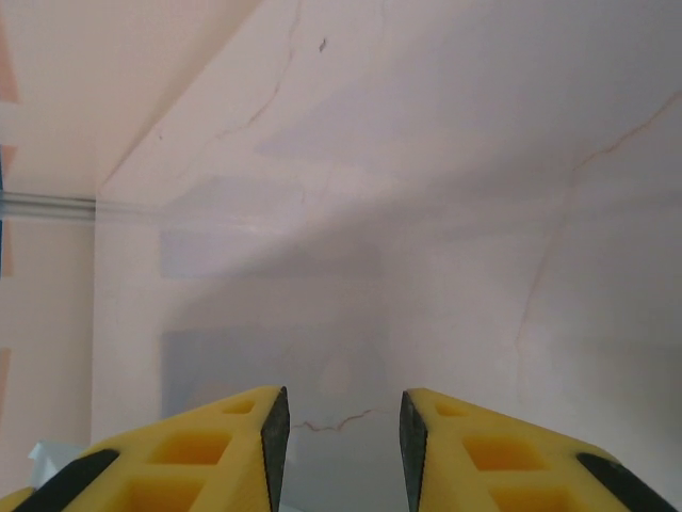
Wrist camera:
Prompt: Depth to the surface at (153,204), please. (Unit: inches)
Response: 16.4 in

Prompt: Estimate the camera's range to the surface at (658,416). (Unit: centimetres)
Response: 8.8 cm

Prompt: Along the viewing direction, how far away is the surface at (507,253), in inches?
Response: 4.6 in

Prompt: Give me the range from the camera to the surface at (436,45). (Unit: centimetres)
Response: 13.8 cm

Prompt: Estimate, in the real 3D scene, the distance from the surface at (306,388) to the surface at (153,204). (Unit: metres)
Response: 0.302 m

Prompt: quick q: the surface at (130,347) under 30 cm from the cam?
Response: No

